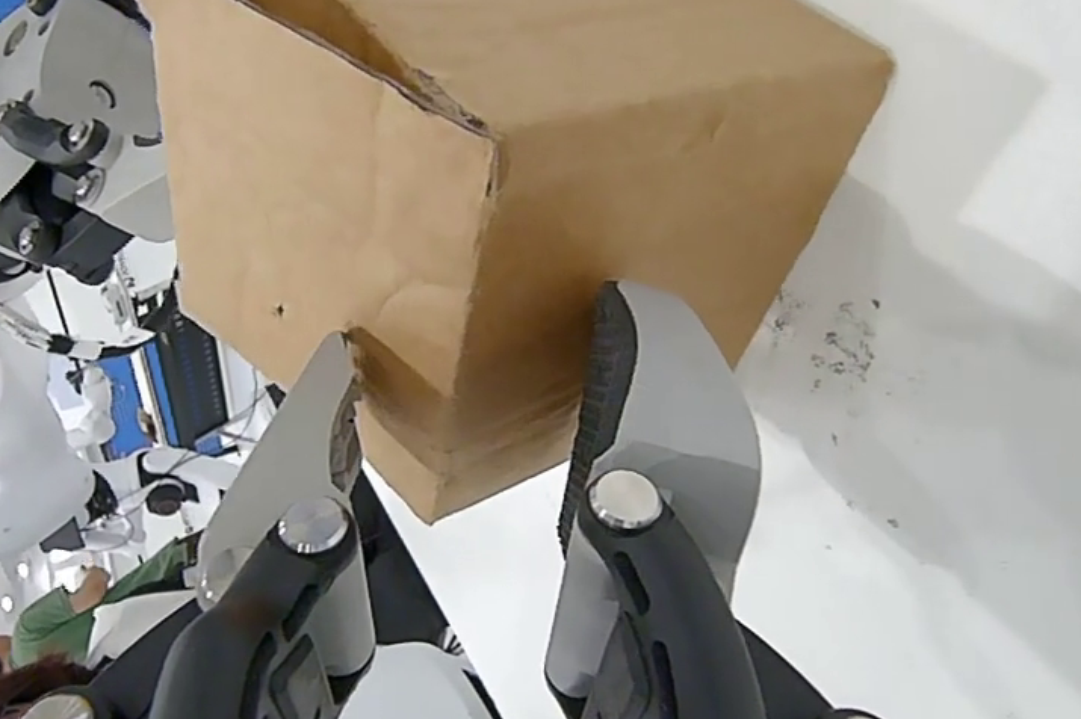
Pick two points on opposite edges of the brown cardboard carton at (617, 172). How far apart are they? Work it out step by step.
True size ~ 12.8 cm
Edges: (179, 243), (861, 134)
Apparent size = sqrt((861 - 179)**2 + (243 - 134)**2) = 691 px
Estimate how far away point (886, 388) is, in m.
0.13
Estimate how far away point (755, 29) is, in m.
0.11
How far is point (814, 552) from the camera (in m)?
0.15
